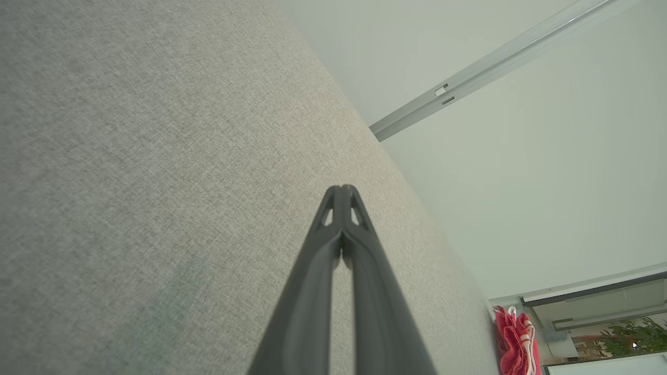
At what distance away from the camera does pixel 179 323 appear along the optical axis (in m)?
0.123

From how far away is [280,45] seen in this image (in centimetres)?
30.5

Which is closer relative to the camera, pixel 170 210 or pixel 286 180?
pixel 170 210

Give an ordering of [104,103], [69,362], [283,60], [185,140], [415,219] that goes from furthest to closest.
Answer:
[415,219], [283,60], [185,140], [104,103], [69,362]

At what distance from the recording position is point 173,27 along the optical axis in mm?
186

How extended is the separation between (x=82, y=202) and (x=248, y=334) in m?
0.109

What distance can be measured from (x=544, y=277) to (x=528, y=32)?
0.969 metres

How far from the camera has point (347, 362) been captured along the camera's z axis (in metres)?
0.189

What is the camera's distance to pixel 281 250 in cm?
18.2

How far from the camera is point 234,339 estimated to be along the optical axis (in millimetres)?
139

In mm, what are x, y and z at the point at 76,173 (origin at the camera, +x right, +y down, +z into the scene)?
(-120, -1, 112)

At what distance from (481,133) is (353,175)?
616 mm

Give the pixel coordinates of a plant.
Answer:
(633, 339)

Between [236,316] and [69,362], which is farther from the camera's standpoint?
[236,316]

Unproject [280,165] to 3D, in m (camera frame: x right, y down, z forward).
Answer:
(-0.045, -0.010, 0.213)

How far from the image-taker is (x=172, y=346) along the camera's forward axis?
118mm

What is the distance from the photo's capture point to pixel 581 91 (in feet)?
2.078

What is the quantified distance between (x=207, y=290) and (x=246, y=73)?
183 mm
